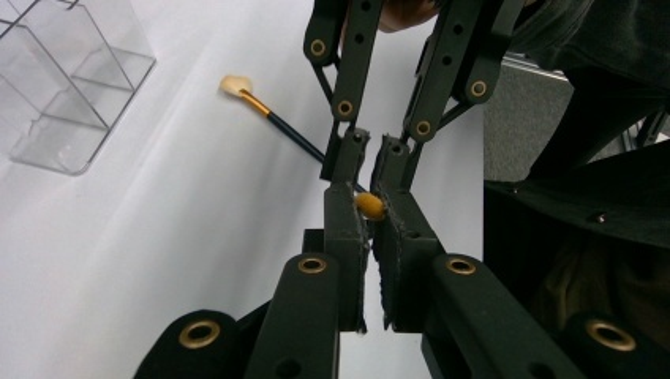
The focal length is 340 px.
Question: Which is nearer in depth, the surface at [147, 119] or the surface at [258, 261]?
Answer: The surface at [258, 261]

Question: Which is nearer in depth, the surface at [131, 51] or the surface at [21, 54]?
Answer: The surface at [21, 54]

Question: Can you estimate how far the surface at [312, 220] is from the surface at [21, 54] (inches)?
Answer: 7.7 inches

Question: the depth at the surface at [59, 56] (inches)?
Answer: 8.3 inches

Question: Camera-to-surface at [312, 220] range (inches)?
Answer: 10.0 inches

